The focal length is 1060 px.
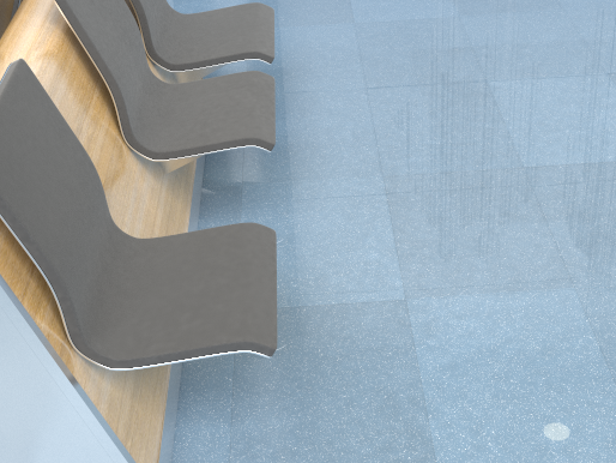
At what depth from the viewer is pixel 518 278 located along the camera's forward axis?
3135 mm

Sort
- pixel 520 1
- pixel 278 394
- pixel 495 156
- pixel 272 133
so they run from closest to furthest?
pixel 278 394 < pixel 272 133 < pixel 495 156 < pixel 520 1

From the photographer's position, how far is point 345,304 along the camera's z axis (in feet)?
10.1

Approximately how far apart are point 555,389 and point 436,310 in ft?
1.48

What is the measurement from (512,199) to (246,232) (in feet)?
3.94

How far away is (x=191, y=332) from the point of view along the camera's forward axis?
2342mm

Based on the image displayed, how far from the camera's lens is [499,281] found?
3.13m

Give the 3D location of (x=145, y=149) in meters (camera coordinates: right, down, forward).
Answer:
(-0.47, -0.24, 3.11)

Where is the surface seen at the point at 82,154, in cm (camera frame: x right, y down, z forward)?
(-54, -19, 255)

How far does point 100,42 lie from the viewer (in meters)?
3.00

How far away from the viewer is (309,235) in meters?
3.40

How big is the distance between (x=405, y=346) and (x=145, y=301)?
782mm

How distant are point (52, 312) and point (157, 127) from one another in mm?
1107

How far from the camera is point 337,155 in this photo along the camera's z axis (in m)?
3.86

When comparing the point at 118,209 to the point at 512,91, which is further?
the point at 512,91

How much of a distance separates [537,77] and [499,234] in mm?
1223

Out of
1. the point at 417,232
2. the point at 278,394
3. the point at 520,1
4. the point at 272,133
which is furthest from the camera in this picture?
the point at 520,1

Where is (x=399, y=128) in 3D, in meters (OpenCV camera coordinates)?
(0.35, -0.39, 4.01)

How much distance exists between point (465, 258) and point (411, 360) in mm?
518

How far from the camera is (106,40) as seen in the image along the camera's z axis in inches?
120

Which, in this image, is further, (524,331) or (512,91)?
(512,91)

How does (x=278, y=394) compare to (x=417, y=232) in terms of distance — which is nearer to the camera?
(x=278, y=394)

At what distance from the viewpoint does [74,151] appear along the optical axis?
2514 millimetres
